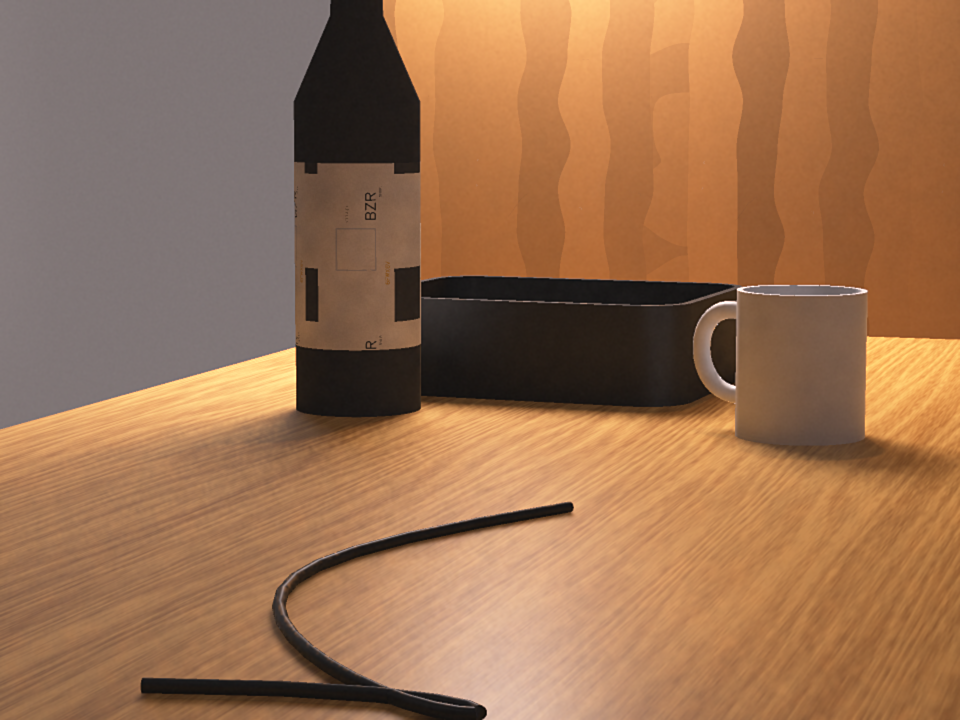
**Question:** What is the Euclidean distance between the mug located at 792,363 and the bin located at 570,339? Use feet. Leave out the unit.
**Answer:** 0.7

**Question:** Can you tell me whether the mug located at 792,363 or the spot at 876,390 is closer to the camera?
**Answer:** mug located at 792,363

**Question:** Quick one: the spot at 101,471 nearer the lens than the spot at 310,109?
**Answer:** yep

**Question:** What depth would a depth sensor at the camera report for the spot at 348,109? Use feet. Leave out the unit.
**Answer:** 4.5

**Question:** What is the distance between the camera and the bin located at 570,339? Use feet. Leave out the unit.
**Answer:** 4.7

